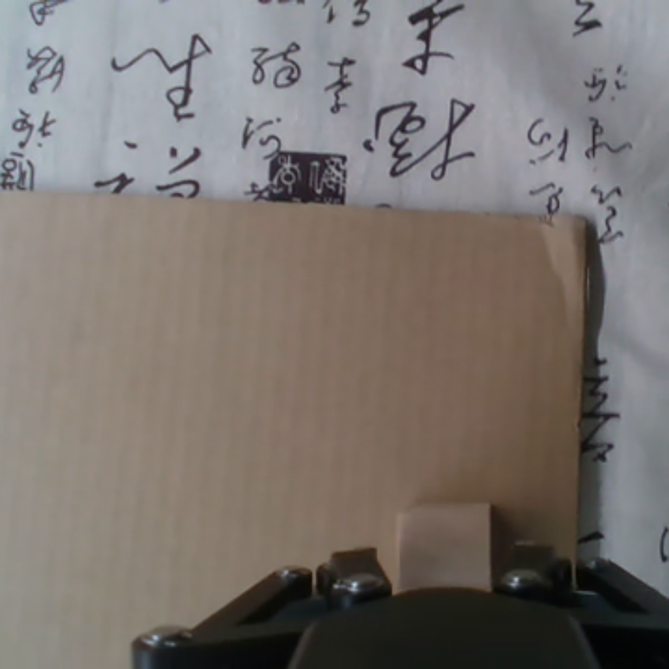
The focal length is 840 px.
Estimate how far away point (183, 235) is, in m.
0.316
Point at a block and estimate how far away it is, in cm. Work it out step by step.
Pixel: (443, 545)
Opposite edges: (397, 548), (490, 546)
Size in the image = √((490 - 397)² + (548 - 546)²) = 93 px
True size ≈ 3.0 cm
Depth = focal length · true size / size in the image = 840 · 3.0 / 93 = 27.1 cm
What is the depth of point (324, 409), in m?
0.304
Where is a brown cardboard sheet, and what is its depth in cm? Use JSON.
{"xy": [229, 372], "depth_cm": 30.8}
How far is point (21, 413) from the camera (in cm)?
31.1
